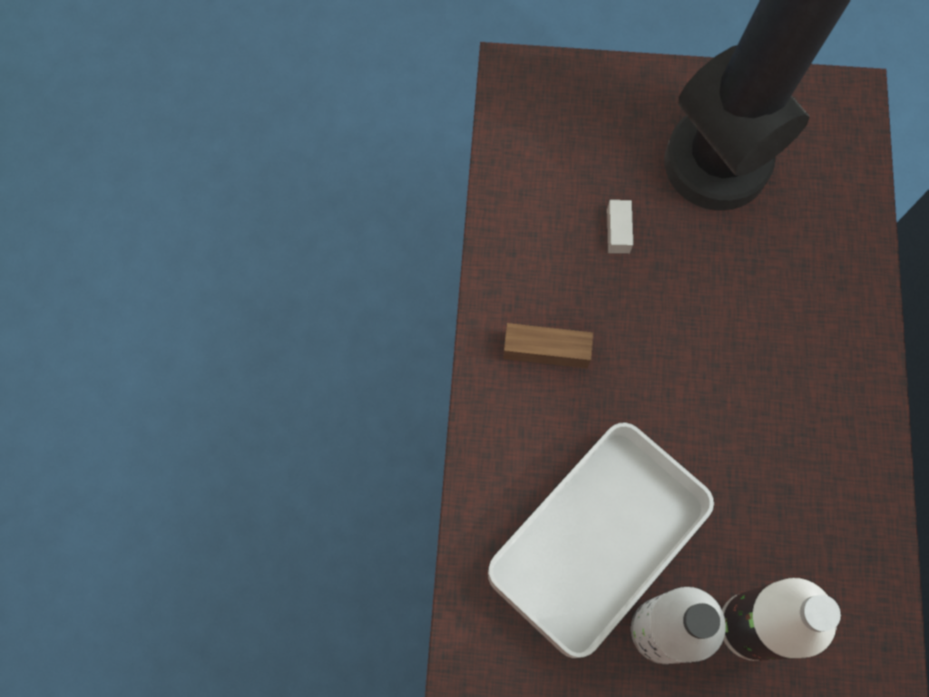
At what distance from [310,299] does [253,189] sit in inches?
10.98

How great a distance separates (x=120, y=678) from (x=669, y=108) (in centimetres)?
135.3

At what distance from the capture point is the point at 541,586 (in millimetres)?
1053

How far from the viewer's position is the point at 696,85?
107.9 cm

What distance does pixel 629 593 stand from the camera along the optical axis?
3.449 feet

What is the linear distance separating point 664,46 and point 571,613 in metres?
1.523

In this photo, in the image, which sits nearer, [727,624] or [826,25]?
[826,25]

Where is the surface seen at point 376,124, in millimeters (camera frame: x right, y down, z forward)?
(-187, -479, 2131)

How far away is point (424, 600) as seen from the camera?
1818 millimetres

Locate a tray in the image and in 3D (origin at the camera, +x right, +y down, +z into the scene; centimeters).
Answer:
[600, 540], at (14.6, 20.6, 106.8)

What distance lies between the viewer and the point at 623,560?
1062 mm

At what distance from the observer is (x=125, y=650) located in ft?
5.871

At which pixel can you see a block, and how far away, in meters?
[620,227], 1.162 meters

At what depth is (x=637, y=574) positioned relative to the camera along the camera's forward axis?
3.469ft

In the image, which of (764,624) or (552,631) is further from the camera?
(552,631)

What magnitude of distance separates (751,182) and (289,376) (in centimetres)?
106.7

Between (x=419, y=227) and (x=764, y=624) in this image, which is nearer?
(x=764, y=624)

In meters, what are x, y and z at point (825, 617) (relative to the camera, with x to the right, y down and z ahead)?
(0.304, 0.227, 0.840)

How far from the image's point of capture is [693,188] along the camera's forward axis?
116.9 centimetres
